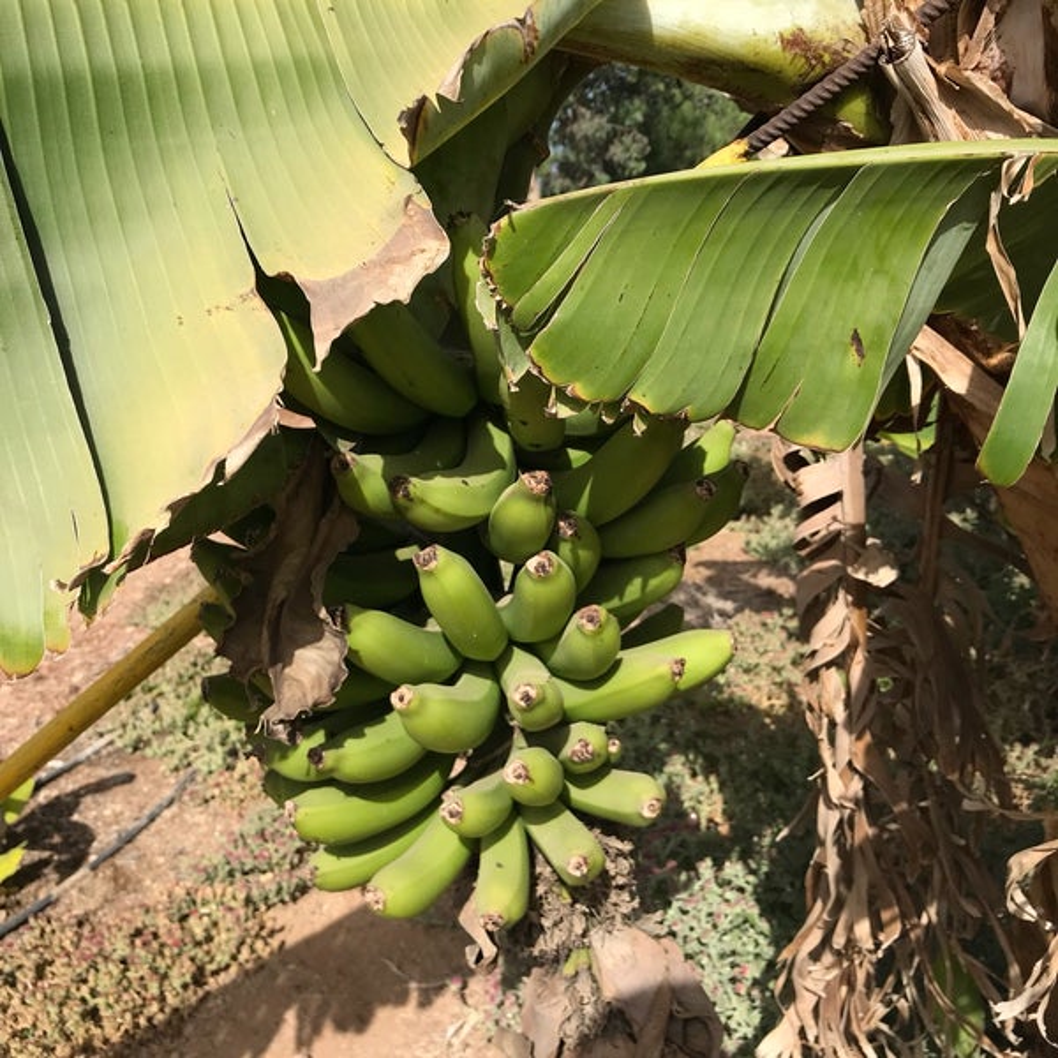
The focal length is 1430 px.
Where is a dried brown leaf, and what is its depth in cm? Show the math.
Location: (293, 600)
Opposite edges: (275, 730), (318, 452)
Span in the image = √((318 - 275)² + (730 - 452)²) = 281 px
Actual span ≈ 21.0 cm
Depth = focal length × actual span / span in the image = 1430 × 21.0 / 281 = 106.9 cm
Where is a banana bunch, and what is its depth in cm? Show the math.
Location: (484, 616)
Opposite edges: (468, 230), (478, 917)
Span in the image = √((478 - 468)² + (917 - 230)²) = 687 px
Actual span ≈ 54.1 cm
Depth = focal length × actual span / span in the image = 1430 × 54.1 / 687 = 112.6 cm
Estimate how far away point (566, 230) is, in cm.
94.5
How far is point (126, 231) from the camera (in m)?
0.936
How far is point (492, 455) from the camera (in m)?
1.092
